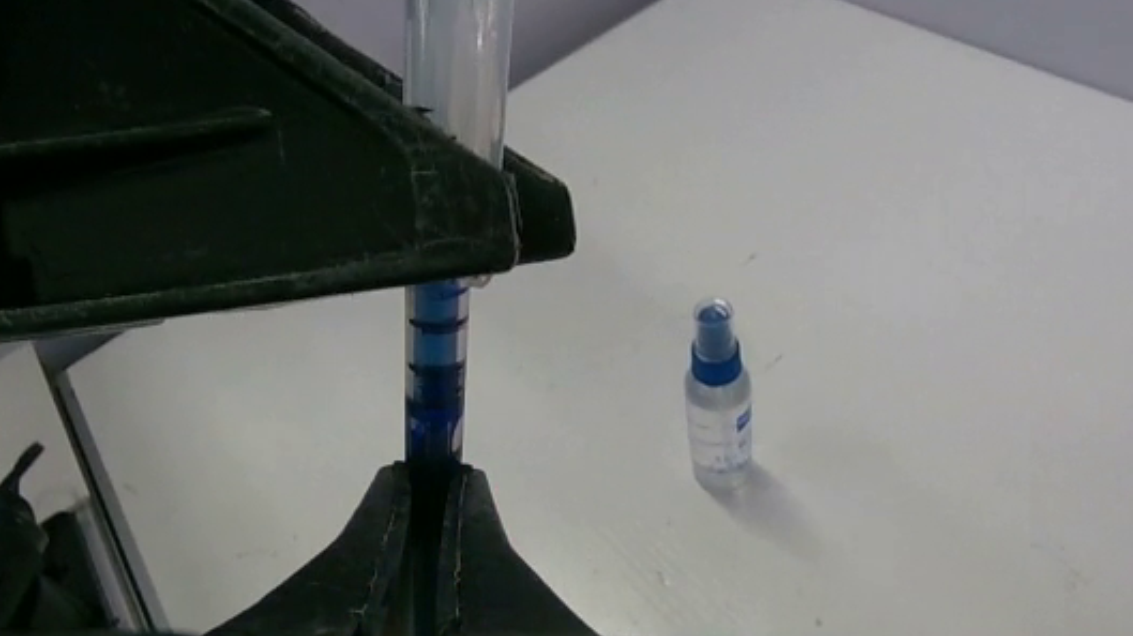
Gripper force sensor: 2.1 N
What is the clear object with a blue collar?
A small spray bottle.
How wide is the small blue-capped bottle located at (x=718, y=410) where the fingers would close on it (cm)? Roughly is fine. Number only.
3
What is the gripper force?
2.1 N
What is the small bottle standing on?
The small bottle is standing on a white surface.
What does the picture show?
Dark gripper parts hold a clear tube with blue sections above a white surface, where a small spray bottle stands.
